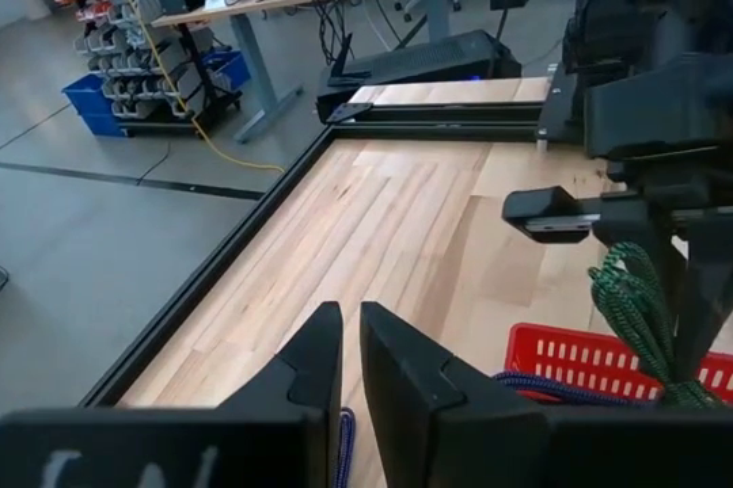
**I'm trying to aim at the red basket @ (585, 359) — tell me the sideways and up/down shift.
a. 18 centimeters right, 12 centimeters down b. 18 centimeters left, 12 centimeters down c. 18 centimeters left, 12 centimeters up d. 18 centimeters right, 12 centimeters up**
a.

**What's the depth of the red basket @ (585, 359) in this frame?
a. 31 centimeters b. 55 centimeters c. 99 centimeters d. 17 centimeters**
a.

